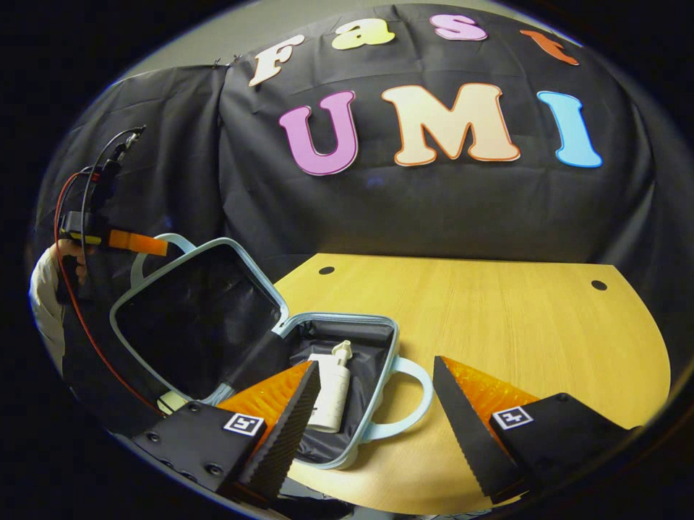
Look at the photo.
How much distance separates the camera from pixel column 299, row 212? Answer in a sentence.

Pixel column 299, row 212 appears at a camera distance of 34.0 inches.

Find the distance between pixel column 432, row 312 and the camera. Answer in a sentence.

The distance between the lens and pixel column 432, row 312 is 19.5 inches.

Depth to pixel column 333, row 213, please. Answer in a sentence.

The distance from the camera to pixel column 333, row 213 is 31.8 inches.

How much distance separates the camera from pixel column 407, row 93? Answer in a sentence.

From the lens, pixel column 407, row 93 is about 20.1 inches away.

What's the camera depth reading for pixel column 225, row 204? Answer in a sentence.

Pixel column 225, row 204 appears at a camera distance of 36.4 inches.

Distance of pixel column 494, row 128 from the lens? Answer in a sentence.

Pixel column 494, row 128 appears at a camera distance of 18.0 inches.

please estimate depth for pixel column 395, row 272
Answer in a sentence.

The camera sees pixel column 395, row 272 at a depth of 27.7 inches.

Quick check: how far is pixel column 333, row 213 from pixel column 432, row 312? Answer in a sentence.

Pixel column 333, row 213 and pixel column 432, row 312 are 20.2 inches apart.

